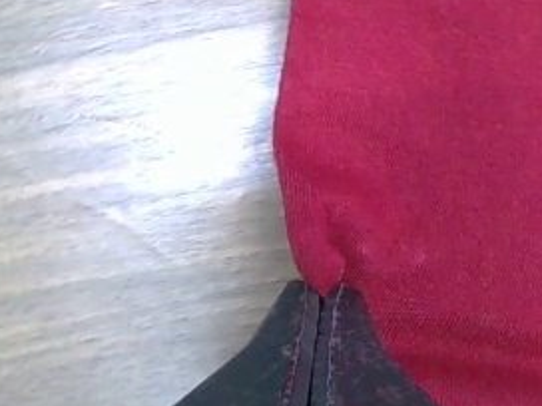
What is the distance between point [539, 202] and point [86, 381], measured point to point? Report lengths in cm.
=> 9.6 cm.
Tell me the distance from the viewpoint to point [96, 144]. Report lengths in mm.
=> 151 mm.
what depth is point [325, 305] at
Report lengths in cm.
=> 12.7 cm.
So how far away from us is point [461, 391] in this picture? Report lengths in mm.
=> 150 mm.
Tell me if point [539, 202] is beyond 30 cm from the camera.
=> No.
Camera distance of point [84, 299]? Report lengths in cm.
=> 15.7 cm.
